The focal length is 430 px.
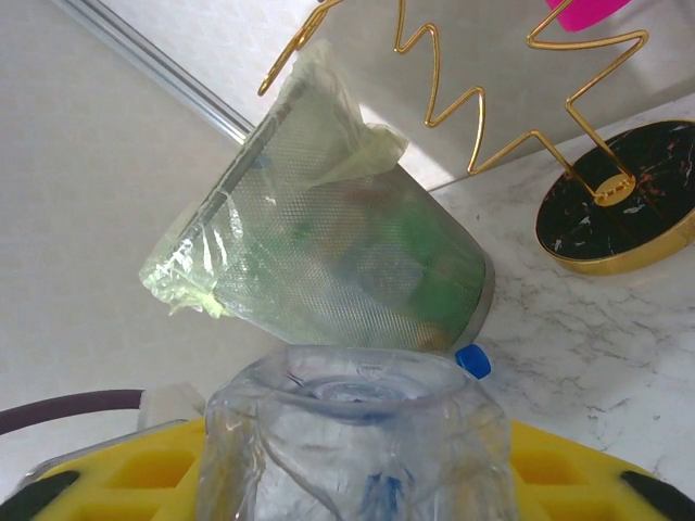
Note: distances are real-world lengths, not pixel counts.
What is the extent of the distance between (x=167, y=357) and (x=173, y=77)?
49.7 cm

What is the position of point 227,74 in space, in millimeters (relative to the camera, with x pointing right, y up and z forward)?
(-201, 318, 712)

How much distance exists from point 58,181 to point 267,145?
1.747ft

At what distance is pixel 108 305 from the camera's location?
2.262 ft

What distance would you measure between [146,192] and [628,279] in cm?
71.3

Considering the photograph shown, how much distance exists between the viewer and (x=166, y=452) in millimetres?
71

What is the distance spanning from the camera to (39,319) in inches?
25.14

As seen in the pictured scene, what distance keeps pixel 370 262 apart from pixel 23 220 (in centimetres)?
57.8

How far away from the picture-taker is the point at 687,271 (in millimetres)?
303

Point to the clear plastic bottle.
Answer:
[353, 435]

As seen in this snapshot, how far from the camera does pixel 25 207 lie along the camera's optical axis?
2.109ft

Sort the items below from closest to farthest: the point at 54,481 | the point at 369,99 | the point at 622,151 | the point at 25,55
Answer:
the point at 54,481 < the point at 622,151 < the point at 369,99 < the point at 25,55

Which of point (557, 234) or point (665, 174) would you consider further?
point (557, 234)

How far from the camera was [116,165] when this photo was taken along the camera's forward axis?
719 millimetres

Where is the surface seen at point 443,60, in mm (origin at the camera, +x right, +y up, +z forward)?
(113, 239, 498)

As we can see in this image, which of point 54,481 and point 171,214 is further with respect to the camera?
point 171,214

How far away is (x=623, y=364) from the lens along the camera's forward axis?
0.301 metres

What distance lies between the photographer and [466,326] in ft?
1.404
